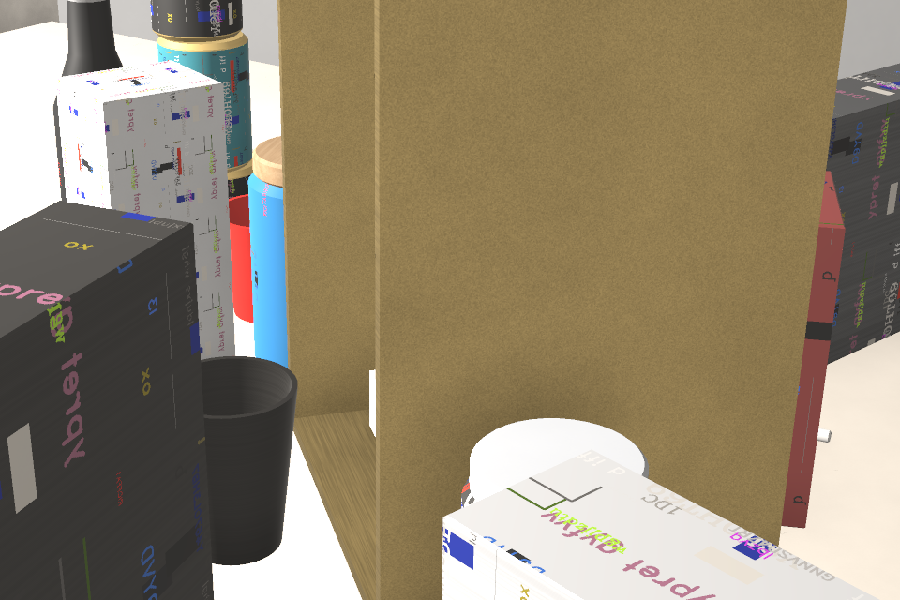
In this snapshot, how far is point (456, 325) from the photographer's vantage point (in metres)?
0.645

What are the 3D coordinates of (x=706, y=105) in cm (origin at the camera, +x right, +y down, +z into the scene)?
(11.1, -8.4, 63.8)

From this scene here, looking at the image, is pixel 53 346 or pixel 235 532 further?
pixel 235 532

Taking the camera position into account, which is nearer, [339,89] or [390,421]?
[390,421]

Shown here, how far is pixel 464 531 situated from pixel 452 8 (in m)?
0.251

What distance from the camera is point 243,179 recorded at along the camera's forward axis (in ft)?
4.058

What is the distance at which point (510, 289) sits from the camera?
25.42 inches

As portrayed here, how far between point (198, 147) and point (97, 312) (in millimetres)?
356

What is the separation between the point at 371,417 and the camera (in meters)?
0.877

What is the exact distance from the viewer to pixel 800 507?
2.619 ft

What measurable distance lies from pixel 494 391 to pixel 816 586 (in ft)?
0.935

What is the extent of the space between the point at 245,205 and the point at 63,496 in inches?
21.06

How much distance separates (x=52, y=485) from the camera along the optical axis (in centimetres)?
53.4

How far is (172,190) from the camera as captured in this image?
2.899 feet

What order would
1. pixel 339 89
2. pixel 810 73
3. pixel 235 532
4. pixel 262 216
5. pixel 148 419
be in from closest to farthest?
pixel 148 419 → pixel 810 73 → pixel 235 532 → pixel 339 89 → pixel 262 216

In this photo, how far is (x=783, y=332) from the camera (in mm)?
697

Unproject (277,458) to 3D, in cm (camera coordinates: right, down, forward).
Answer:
(-8.7, 8.0, 74.3)
